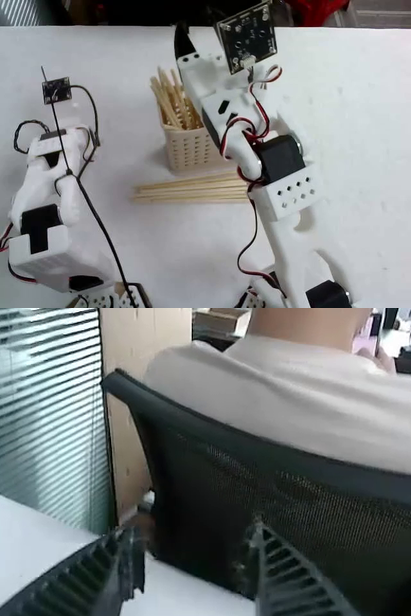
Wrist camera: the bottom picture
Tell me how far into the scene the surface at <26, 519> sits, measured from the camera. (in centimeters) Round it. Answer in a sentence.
Relative to the camera, the surface at <26, 519> sits at a depth of 56 cm.

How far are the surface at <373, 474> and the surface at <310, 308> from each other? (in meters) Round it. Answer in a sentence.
The surface at <373, 474> and the surface at <310, 308> sit about 0.21 m from each other.

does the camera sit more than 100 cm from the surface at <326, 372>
no

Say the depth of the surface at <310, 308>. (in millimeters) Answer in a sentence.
The surface at <310, 308> is at a depth of 549 mm.

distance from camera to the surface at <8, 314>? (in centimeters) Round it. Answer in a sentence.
The depth of the surface at <8, 314> is 94 cm.

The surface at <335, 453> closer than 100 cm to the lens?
yes

